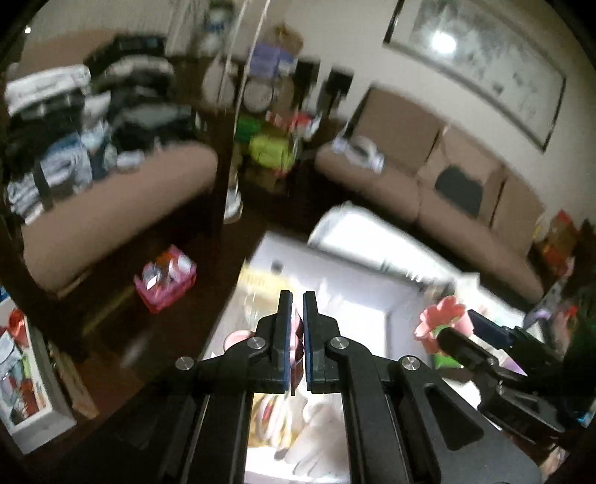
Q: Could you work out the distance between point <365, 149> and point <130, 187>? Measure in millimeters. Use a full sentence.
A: The Euclidean distance from point <365, 149> to point <130, 187> measures 1089 millimeters.
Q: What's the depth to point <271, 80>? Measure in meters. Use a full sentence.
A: Along the camera's viewing axis, point <271, 80> is 1.350 meters out.
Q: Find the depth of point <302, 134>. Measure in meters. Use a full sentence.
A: Looking through the camera, point <302, 134> is about 1.222 meters away.
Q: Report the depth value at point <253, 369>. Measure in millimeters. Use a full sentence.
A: Point <253, 369> appears at a camera distance of 66 millimeters.
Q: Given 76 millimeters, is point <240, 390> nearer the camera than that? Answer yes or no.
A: yes
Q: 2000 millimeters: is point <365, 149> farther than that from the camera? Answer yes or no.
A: no
